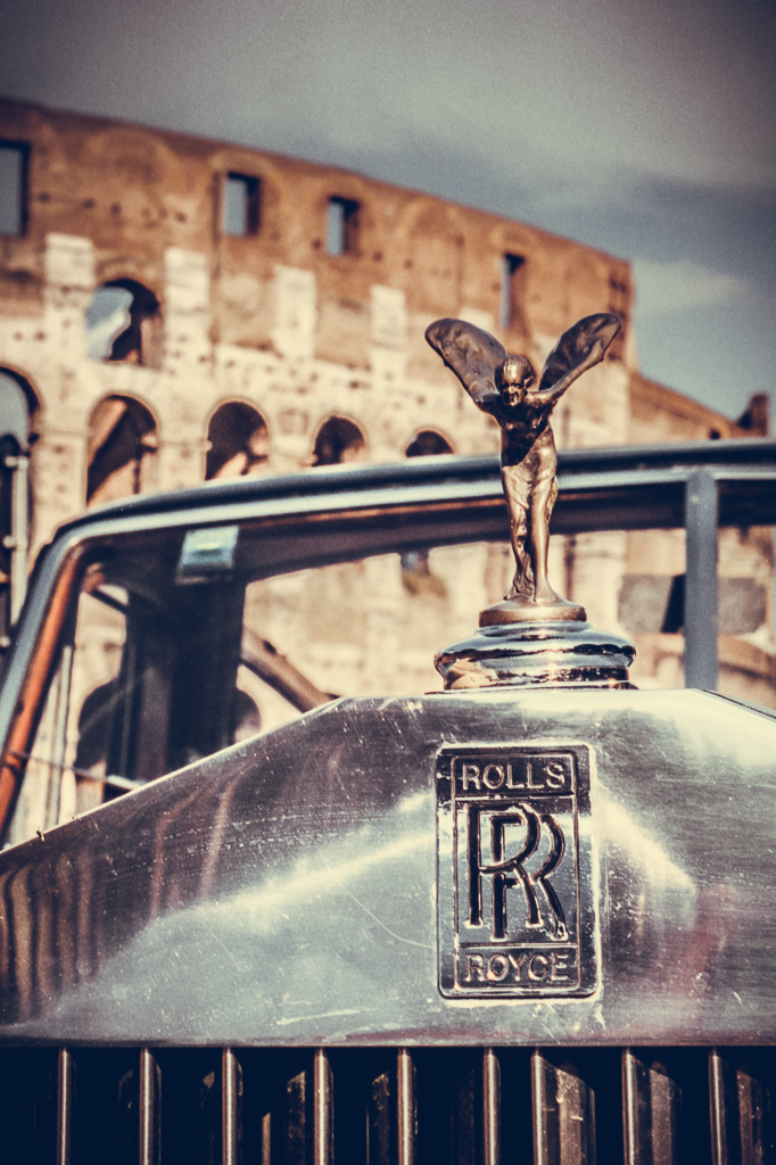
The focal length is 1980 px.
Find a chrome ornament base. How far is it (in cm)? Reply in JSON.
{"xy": [537, 657], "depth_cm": 77.9}
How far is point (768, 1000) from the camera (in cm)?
70.4
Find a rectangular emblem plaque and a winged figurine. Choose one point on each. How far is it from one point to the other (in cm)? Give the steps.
Rectangular emblem plaque: at (514, 872), depth ≈ 71.5 cm
Winged figurine: at (523, 429), depth ≈ 81.0 cm
Gap in the image plane ≈ 16.7 cm
Depth gap = 81.0 - 71.5 = 9.5 cm
Straight-line distance = sqrt(gap in the image plane^2 + depth gap^2) = sqrt(16.7^2 + 9.5^2) = 19.2 cm
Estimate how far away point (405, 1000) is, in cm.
71.5
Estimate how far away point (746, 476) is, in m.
1.107
